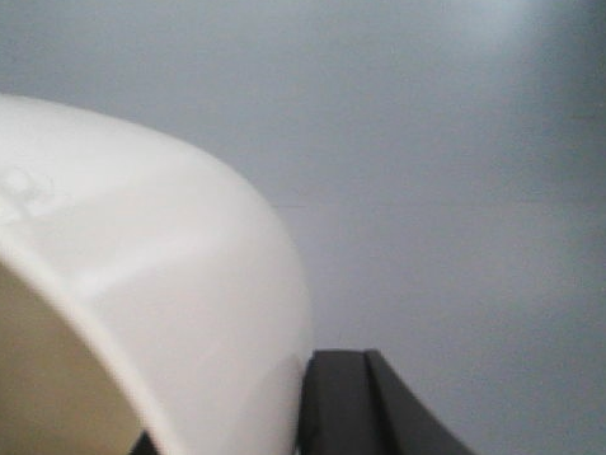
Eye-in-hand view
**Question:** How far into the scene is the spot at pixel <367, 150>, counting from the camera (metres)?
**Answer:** 1.496 metres.

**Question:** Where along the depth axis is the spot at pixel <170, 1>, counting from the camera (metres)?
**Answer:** 2.017 metres.

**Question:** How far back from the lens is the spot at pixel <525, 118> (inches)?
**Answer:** 58.1 inches.

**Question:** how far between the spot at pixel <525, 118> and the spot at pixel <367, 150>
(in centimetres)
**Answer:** 36.2 centimetres.

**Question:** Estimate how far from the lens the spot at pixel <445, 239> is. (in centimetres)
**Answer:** 131.1 centimetres.

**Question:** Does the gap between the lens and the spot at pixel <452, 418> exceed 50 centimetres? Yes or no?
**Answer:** Yes.

